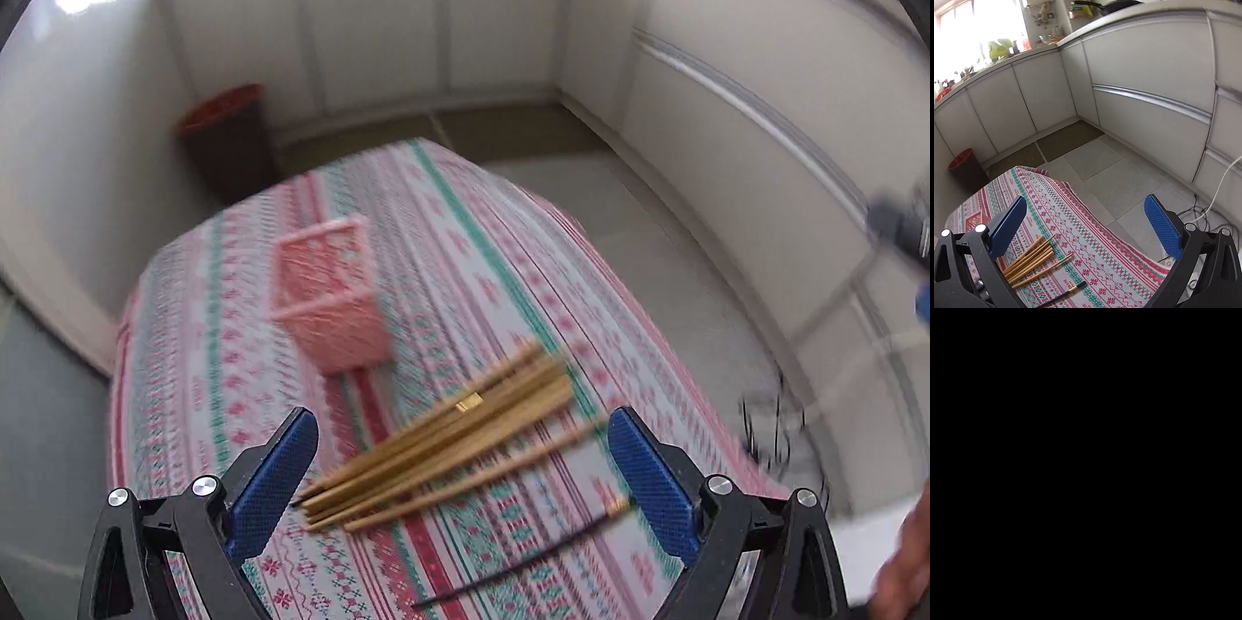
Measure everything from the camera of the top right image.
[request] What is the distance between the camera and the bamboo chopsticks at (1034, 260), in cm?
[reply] Roughly 25.7 centimeters.
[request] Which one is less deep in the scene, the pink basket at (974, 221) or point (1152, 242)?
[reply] The pink basket at (974, 221).
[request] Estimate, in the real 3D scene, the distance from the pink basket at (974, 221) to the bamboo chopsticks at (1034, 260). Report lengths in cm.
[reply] Roughly 19.8 centimeters.
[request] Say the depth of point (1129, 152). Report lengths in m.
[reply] Roughly 0.903 meters.
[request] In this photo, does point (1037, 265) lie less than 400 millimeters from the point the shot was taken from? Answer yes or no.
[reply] Yes.
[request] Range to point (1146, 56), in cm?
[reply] Roughly 42.2 centimeters.
